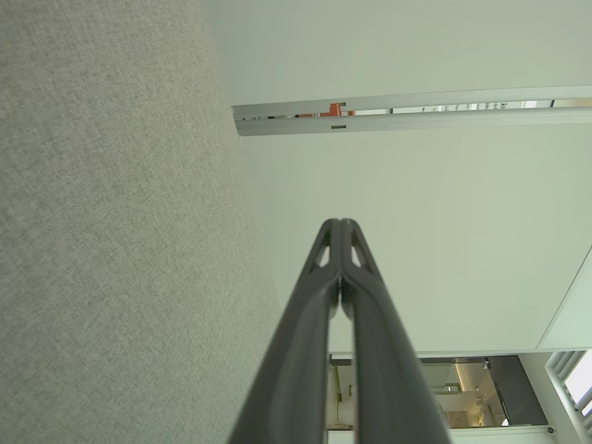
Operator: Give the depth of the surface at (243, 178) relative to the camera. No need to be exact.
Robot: 41 centimetres
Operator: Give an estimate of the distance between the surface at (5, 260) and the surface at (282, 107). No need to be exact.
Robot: 63 centimetres
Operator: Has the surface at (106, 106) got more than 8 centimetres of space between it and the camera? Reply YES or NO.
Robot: YES
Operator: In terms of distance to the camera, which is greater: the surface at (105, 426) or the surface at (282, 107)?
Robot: the surface at (282, 107)
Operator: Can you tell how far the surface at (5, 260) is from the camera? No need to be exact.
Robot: 14 centimetres
